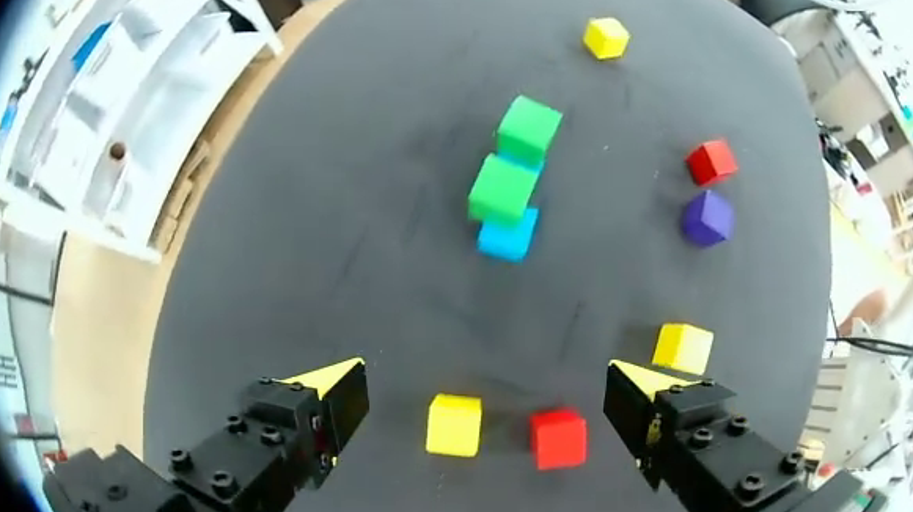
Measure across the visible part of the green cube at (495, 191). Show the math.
Real size ≈ 3.0 cm
Endpoints: (475, 183), (527, 205)
Size in the image = sqrt((527 - 475)^2 + (205 - 183)^2) = 56 px
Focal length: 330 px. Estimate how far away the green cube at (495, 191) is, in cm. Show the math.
Depth = focal length * real size / size in the image = 330 * 3.0 / 56 = 17.7 cm
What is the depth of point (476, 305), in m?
0.219
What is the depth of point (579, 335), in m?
0.216
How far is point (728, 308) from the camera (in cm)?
22.3
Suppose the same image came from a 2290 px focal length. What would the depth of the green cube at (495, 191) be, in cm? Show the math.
Depth = focal length * real size / size in the image = 2290 * 3.0 / 56 = 122.7 cm
